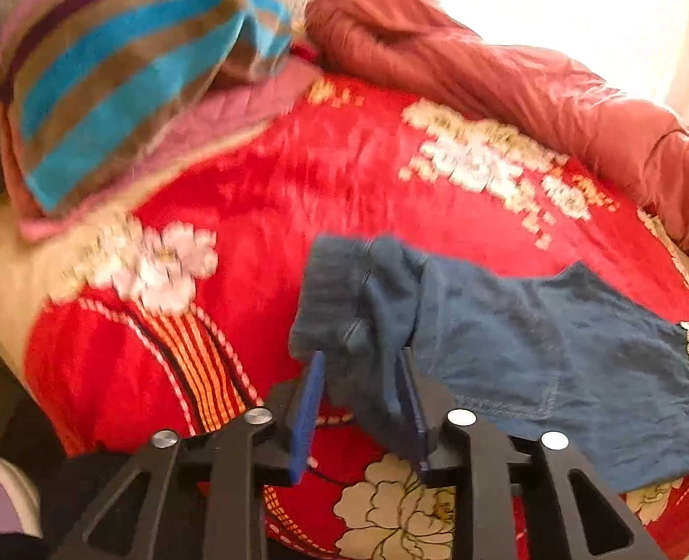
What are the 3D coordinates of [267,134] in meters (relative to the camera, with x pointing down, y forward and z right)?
(-0.206, 0.402, -0.110)

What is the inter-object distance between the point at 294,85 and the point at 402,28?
1.073 ft

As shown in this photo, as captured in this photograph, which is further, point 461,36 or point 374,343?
point 461,36

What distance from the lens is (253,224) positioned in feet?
0.87

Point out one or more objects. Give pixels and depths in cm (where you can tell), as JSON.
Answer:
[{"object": "pants", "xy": [521, 345], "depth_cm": 19.9}, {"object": "striped towel", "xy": [119, 86]}]

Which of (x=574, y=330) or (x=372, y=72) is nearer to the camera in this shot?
(x=574, y=330)

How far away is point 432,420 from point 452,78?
28.30 inches

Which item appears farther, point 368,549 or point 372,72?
point 372,72

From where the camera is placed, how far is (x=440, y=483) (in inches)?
2.45

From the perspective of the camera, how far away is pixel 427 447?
67 mm

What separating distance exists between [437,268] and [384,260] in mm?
51

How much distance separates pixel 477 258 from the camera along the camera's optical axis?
27.7 cm

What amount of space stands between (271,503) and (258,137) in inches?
16.64

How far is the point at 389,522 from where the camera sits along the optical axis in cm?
13.0

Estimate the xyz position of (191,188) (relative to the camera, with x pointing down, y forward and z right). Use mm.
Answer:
(-96, 289, -160)

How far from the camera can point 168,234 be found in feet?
0.83

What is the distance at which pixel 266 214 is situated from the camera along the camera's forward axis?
0.28 meters

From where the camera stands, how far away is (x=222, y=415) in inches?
6.02
